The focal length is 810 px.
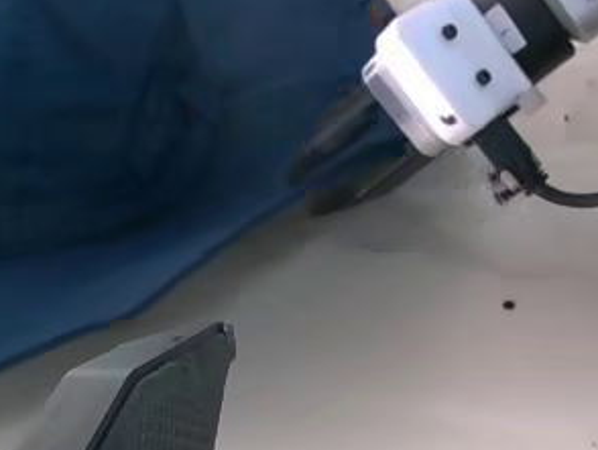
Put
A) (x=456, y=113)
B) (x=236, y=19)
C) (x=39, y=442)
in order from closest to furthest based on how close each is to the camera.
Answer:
(x=39, y=442)
(x=456, y=113)
(x=236, y=19)

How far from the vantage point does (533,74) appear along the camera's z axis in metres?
0.31

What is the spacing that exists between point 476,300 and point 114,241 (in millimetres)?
157

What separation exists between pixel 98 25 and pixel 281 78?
0.339 ft

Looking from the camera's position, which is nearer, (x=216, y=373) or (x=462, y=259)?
(x=216, y=373)

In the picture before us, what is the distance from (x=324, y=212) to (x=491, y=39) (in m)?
0.12

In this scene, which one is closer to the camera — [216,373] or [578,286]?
[216,373]

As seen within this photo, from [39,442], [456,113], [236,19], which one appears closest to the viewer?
[39,442]

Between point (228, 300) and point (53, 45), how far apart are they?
0.395 ft

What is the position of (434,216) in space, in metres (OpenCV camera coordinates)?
(0.062, -0.004, 0.364)

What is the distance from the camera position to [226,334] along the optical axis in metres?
0.10

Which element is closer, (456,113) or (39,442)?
(39,442)

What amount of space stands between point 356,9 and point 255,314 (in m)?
0.20

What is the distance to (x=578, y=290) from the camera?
0.32 metres

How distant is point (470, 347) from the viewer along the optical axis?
31.0 centimetres

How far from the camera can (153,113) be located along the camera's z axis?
362 mm

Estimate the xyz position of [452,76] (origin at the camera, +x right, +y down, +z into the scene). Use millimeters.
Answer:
(56, -53, 289)

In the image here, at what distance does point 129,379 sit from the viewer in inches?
3.12

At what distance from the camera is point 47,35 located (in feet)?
1.11

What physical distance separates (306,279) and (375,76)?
0.09 m

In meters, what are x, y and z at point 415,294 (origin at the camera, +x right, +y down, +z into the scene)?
(0.049, 0.029, 0.333)

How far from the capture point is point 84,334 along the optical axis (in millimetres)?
306

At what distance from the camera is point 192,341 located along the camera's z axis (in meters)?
0.09
